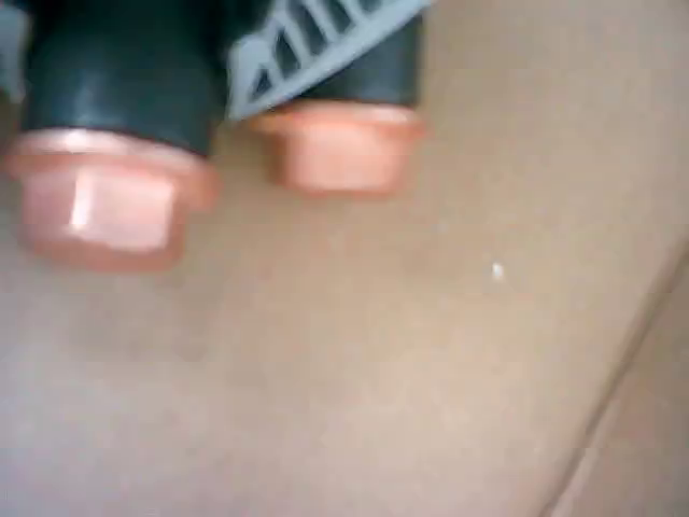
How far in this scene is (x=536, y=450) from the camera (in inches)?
5.08

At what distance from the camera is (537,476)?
128 mm

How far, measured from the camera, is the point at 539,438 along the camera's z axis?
0.13 m

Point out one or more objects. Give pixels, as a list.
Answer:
- box floor (377, 357)

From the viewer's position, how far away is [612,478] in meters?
0.13

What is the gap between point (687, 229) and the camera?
0.14m

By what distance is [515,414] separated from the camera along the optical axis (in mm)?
131
